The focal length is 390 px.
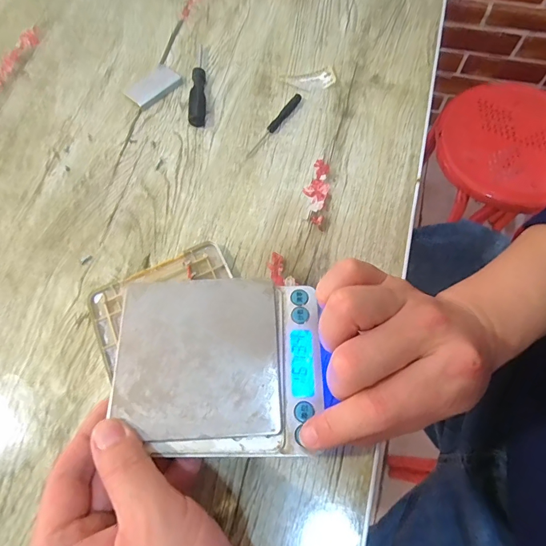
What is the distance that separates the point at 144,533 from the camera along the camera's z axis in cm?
17.0

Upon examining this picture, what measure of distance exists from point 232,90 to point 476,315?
0.960 ft

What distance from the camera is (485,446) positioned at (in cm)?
39.5

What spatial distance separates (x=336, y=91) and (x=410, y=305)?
246 mm

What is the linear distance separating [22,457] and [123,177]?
22.3cm

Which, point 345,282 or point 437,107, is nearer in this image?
point 345,282

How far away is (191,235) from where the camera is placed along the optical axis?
31.3cm

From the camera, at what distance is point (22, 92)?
380 millimetres

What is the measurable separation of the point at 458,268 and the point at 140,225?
30.2 centimetres

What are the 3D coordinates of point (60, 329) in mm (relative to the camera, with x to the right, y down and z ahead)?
(-158, 42, 288)

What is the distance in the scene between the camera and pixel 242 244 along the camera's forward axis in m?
0.308

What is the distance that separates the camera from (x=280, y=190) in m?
0.326

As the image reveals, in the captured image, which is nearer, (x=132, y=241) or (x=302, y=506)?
(x=302, y=506)

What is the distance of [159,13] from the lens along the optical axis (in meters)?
0.420

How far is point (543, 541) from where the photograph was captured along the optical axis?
296mm

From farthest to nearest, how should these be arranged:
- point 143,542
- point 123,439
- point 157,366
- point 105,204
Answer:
point 105,204 → point 157,366 → point 123,439 → point 143,542

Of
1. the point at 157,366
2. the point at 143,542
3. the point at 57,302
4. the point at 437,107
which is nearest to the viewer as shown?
the point at 143,542

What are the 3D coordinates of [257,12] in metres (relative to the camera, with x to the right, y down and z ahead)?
(-0.016, -0.278, 0.415)

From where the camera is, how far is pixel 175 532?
0.172 meters

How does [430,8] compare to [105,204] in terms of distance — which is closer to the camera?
[105,204]

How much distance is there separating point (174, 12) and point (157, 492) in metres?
0.450

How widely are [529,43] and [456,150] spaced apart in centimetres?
56.6

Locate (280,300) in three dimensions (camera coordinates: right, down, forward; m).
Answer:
(0.005, 0.018, 0.256)
